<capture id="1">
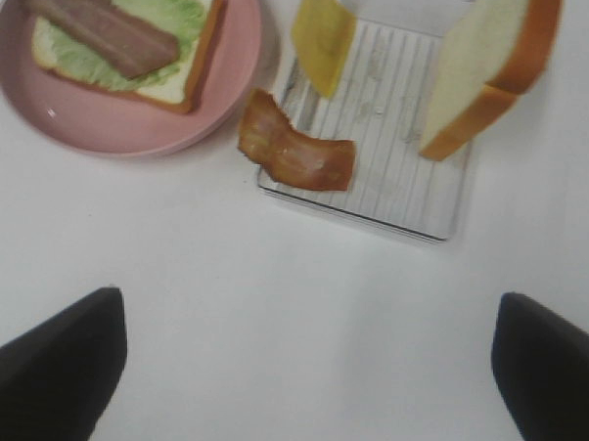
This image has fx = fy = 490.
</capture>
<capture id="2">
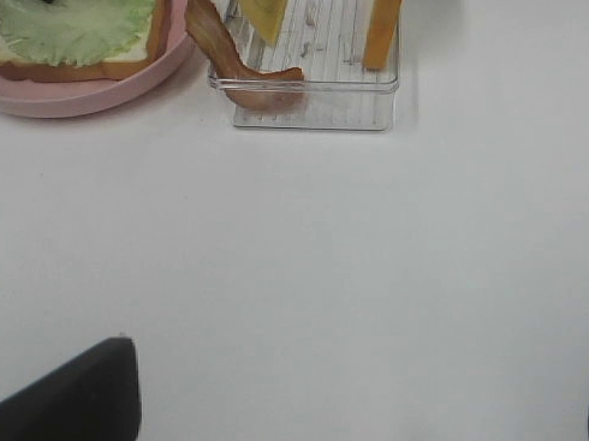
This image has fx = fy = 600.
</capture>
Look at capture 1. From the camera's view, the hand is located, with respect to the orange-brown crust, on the left.
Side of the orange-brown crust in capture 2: left.
